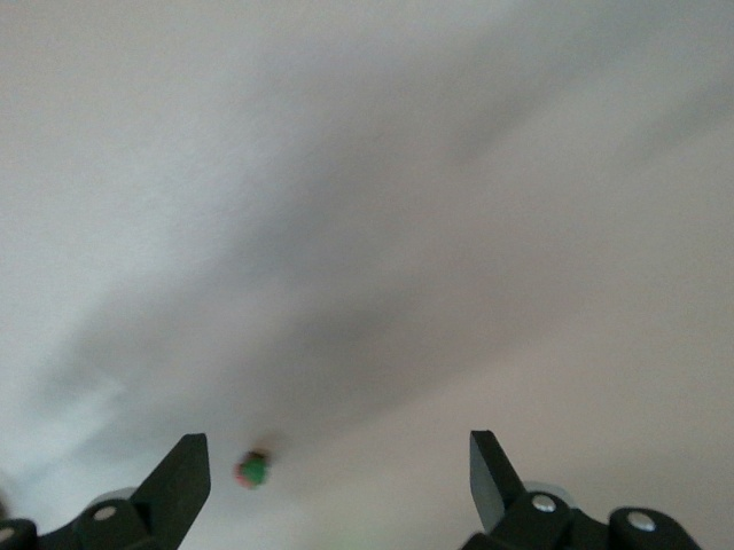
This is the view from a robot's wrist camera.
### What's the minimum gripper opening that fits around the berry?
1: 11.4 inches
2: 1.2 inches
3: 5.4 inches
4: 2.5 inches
2

